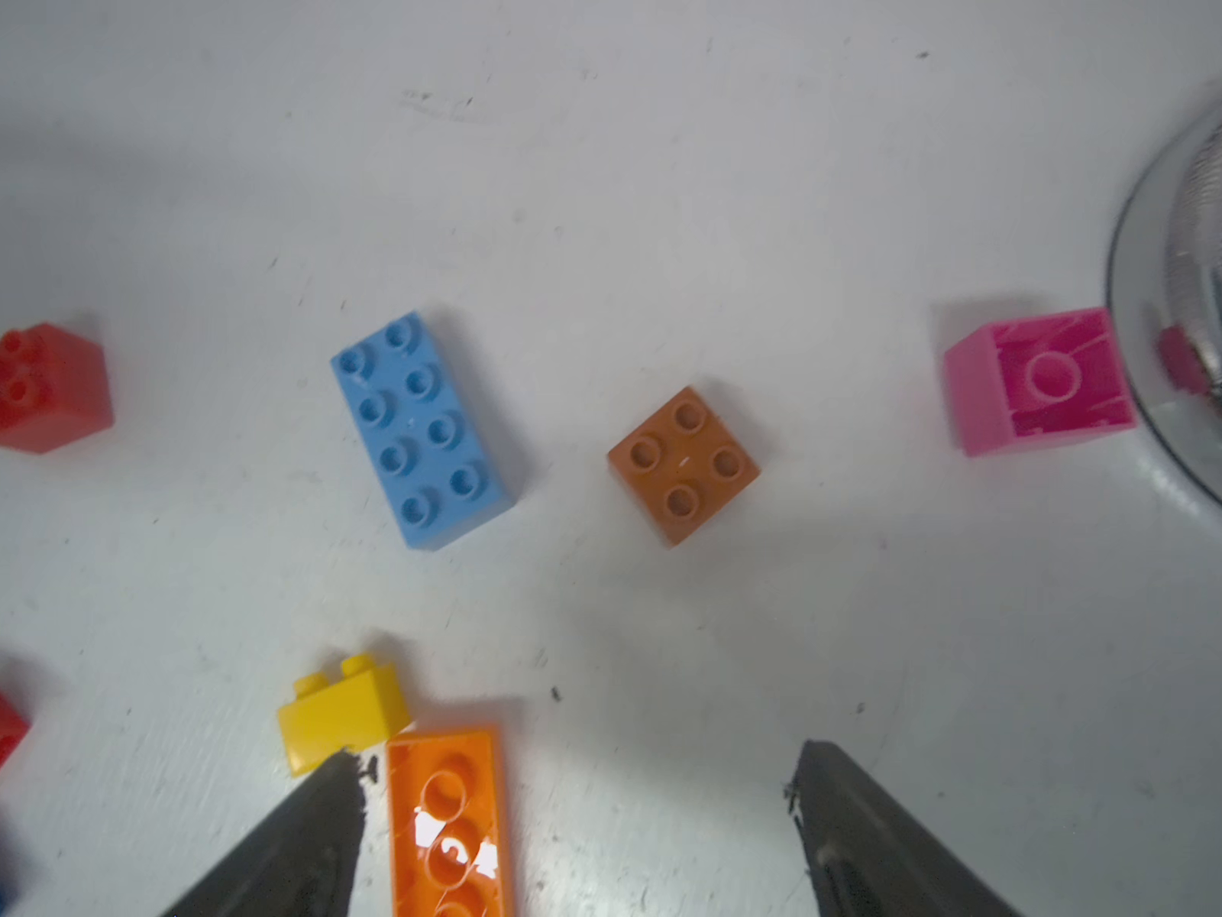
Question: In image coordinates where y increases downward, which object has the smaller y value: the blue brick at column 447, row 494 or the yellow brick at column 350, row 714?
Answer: The blue brick

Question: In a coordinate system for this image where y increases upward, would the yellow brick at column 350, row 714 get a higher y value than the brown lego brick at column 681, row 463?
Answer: No

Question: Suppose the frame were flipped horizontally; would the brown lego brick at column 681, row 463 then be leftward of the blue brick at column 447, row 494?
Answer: Yes

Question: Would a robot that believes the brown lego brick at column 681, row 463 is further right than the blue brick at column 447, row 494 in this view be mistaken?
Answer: No

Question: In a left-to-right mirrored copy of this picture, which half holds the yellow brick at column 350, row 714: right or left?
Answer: Right

